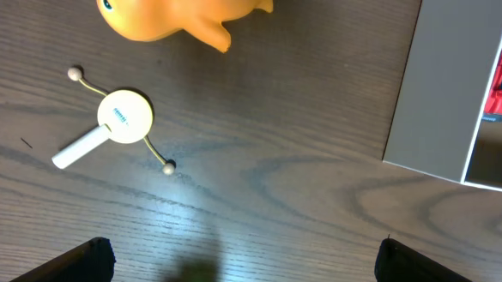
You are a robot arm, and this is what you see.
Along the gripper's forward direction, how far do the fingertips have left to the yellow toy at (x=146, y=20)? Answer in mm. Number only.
162
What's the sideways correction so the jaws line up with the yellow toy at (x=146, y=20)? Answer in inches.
left by 2.8
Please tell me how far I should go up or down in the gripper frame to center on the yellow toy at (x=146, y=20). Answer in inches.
up by 2.8
